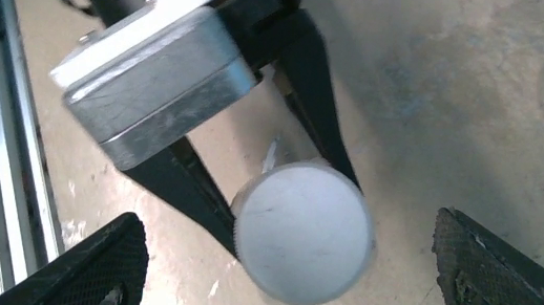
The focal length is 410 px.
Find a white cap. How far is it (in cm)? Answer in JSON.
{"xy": [302, 226], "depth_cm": 11.5}
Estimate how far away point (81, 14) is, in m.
0.34
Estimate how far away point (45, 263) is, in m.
0.28
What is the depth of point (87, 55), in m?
0.10
